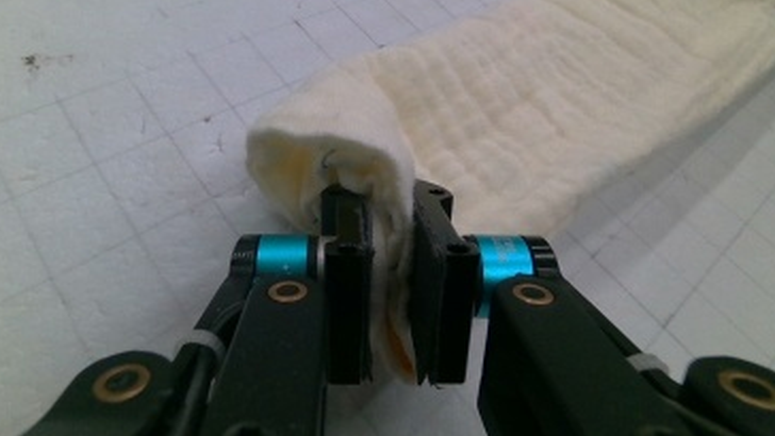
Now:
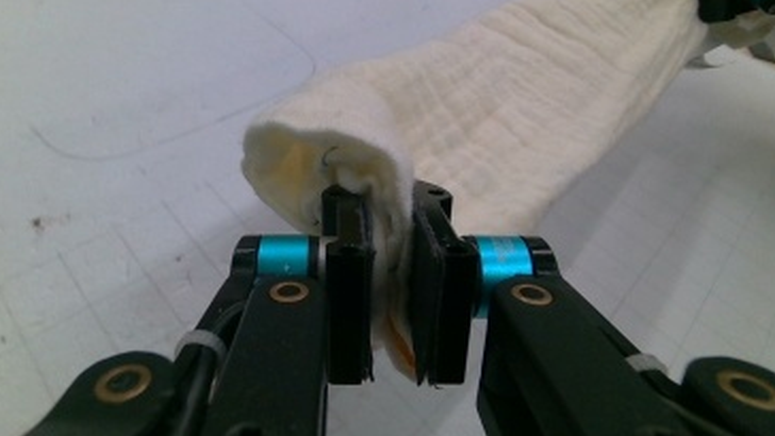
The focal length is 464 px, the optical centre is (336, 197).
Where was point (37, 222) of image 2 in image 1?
[31, 59]
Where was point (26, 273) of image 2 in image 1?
[16, 117]
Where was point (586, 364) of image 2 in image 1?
on the gripper
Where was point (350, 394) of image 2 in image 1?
hidden
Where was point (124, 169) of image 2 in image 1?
[141, 9]
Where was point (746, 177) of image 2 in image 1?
out of view
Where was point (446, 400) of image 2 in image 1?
hidden
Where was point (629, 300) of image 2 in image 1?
[753, 223]
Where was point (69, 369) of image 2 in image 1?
[67, 235]
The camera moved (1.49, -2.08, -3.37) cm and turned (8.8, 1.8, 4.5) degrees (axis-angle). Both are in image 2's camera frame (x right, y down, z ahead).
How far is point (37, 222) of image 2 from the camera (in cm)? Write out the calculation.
Same point in image 1: (31, 59)
Lens distortion: small
Corrected for the turn = (31, 59) rotated by (-8.8, -1.8, -4.5) degrees = (12, 156)
Disparity in y = 156 - 222 = -66 px
Pixels from centre = 156 - 197 = -41 px
Depth = (focal length × move down - pixels from centre × move ahead) / disparity = (464 × (-2.08) - (-41) × (-3.37)) / (-66) = (-965.12 - 138.17) / (-66) = -1103.29 / (-66) = 16.7 cm
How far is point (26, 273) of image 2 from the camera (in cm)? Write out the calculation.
Same point in image 1: (16, 117)
Lens distortion: small
Corrected for the turn = (16, 117) rotated by (-8.8, -1.8, -4.5) degrees = (-5, 214)
Disparity in y = 214 - 273 = -59 px
Pixels from centre = 214 - 197 = 17 px
Depth = (focal length × move down - pixels from centre × move ahead) / disparity = (464 × (-2.08) - 17 × (-3.37)) / (-59) = (-965.12 - (-57.29)) / (-59) = -907.83 / (-59) = 15.4 cm
